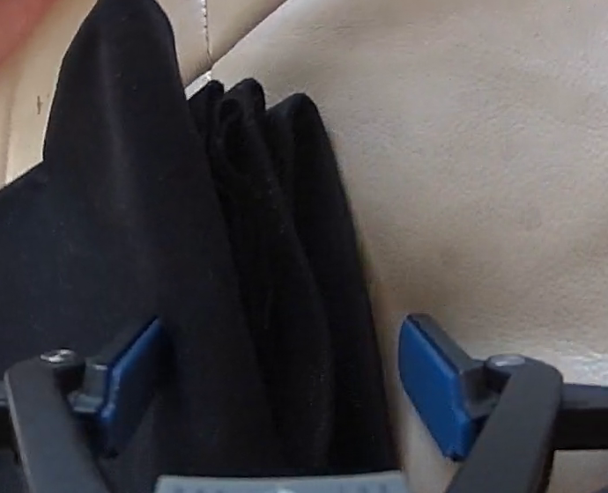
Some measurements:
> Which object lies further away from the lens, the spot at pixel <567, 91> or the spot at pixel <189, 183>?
The spot at pixel <189, 183>
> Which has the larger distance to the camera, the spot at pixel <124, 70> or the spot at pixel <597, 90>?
The spot at pixel <124, 70>
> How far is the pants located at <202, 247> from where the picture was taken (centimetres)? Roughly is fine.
15 cm
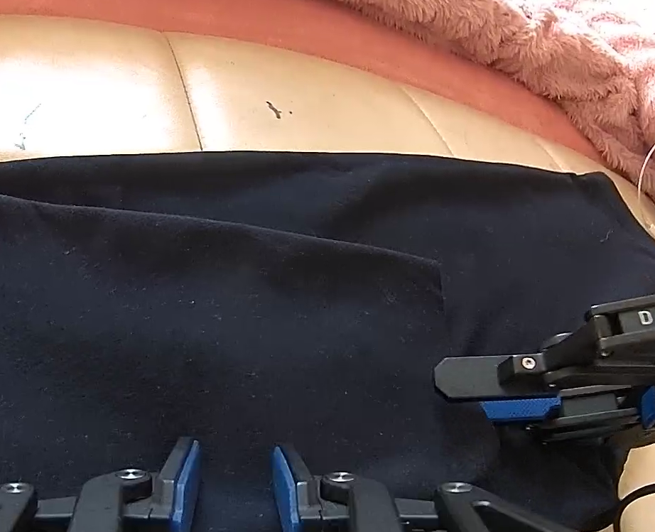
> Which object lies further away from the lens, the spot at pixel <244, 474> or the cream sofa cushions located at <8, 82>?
The cream sofa cushions located at <8, 82>
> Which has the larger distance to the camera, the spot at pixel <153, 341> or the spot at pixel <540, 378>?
The spot at pixel <540, 378>
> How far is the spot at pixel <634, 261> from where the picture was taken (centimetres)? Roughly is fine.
41 cm
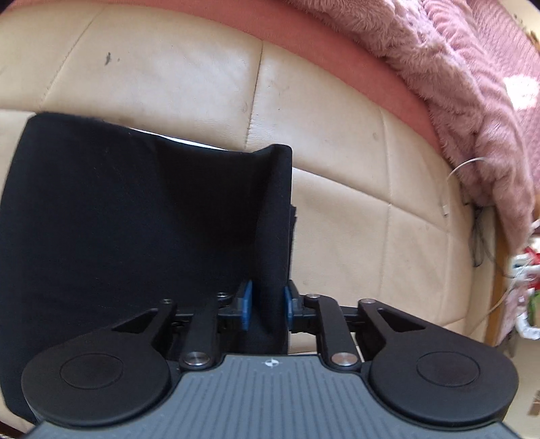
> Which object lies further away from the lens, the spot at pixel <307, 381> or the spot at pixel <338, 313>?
The spot at pixel <338, 313>
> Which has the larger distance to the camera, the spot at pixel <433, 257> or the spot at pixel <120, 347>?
The spot at pixel <433, 257>
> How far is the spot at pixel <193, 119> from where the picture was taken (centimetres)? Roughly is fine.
18 cm
